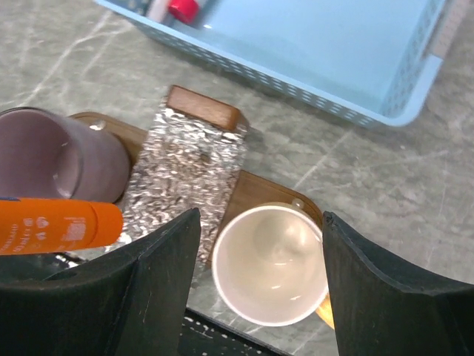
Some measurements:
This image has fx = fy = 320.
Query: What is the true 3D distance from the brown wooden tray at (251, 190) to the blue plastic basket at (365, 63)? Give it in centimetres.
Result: 17.8 cm
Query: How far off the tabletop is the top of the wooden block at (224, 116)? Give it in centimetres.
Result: 9.5 cm
